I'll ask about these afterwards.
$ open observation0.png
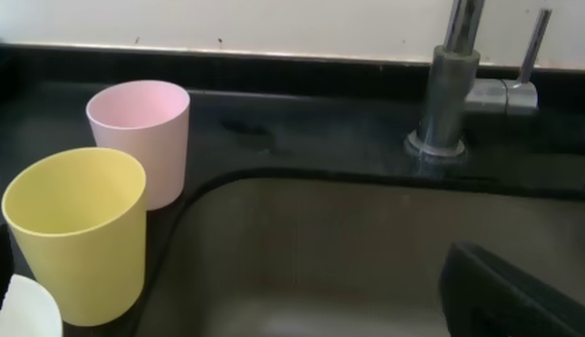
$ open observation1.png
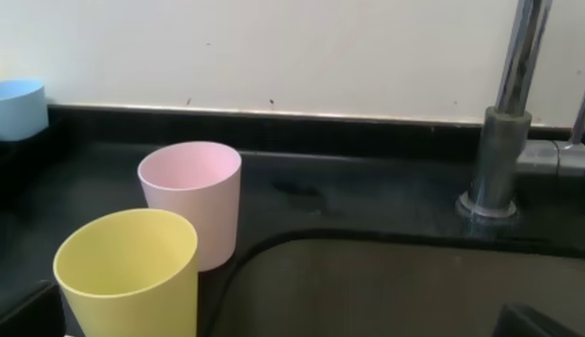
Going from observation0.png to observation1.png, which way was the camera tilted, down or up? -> up
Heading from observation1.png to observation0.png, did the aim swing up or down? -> down
